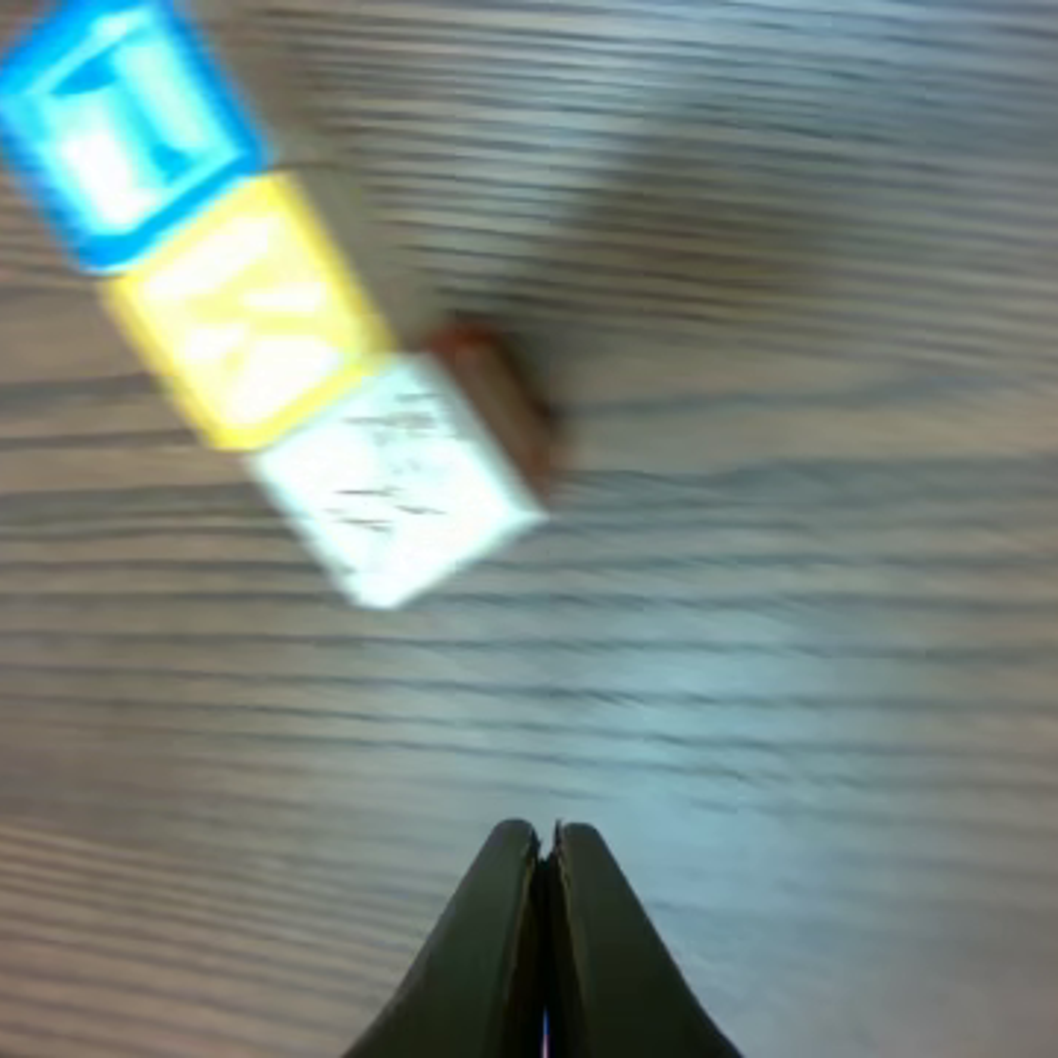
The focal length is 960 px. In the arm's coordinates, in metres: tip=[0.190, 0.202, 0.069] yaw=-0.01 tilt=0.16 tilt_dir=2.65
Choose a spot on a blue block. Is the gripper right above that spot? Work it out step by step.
Blue block: at (116, 119)
Spot straight below the gripper: (605, 567)
Gap right in the picture ≈ -0.065 m
Gap up in the picture ≈ 0.072 m
Picture right, in the arm's axes = (cos(yaw), sin(yaw)) = (cos(-0.01), sin(-0.01)) = (1.000, -0.010)
Picture up, in the arm's axes = (-sin(yaw), cos(yaw)) = (0.010, 1.000)
Move = gap right · picture right + gap up · picture up = -0.065 · (1.000, -0.010) + 0.072 · (0.010, 1.000) = (-0.064, 0.073) m
Target = tip + move = (0.190, 0.202) + (-0.064, 0.073) = (0.126, 0.275) m
Distance to move = √((-0.064)² + 0.073²) = 0.097 m
Lined up (within 0.02 m)? 0.097 ≥ 0.02, so no
